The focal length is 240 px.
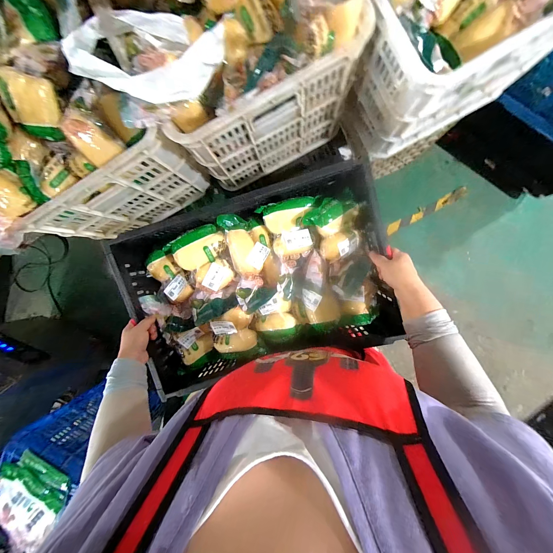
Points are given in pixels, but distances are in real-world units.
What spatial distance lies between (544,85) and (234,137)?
1.12 m

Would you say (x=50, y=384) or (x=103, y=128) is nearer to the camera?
(x=103, y=128)

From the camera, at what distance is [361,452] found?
7.78 inches

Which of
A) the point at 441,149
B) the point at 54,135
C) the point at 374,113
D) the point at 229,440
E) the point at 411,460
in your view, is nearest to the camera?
the point at 411,460

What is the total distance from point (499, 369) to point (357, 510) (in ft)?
5.48

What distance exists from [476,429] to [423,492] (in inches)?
3.59

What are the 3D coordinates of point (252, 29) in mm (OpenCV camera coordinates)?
(-45, -457, 444)

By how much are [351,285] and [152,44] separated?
598 millimetres

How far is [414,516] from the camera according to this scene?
0.16 m

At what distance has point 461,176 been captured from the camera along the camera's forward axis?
1268 mm

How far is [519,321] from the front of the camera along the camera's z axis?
1.29m

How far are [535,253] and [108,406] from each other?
1.86 meters

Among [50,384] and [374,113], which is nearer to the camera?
[374,113]

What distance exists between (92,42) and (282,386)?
66.9 centimetres

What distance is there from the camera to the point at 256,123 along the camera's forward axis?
1.633 ft

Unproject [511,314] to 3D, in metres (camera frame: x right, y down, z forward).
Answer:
(1.265, 0.206, 1.292)

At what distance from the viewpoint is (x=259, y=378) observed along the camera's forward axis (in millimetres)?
282

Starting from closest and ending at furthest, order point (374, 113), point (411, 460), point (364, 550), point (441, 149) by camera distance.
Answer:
point (364, 550) < point (411, 460) < point (374, 113) < point (441, 149)

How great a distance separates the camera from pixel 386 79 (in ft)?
1.70

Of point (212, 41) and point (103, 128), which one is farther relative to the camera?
point (103, 128)

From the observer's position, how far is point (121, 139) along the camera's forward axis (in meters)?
0.54

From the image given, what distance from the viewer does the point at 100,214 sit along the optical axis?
23.64 inches

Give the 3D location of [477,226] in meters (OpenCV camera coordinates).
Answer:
(1.048, -0.262, 1.251)
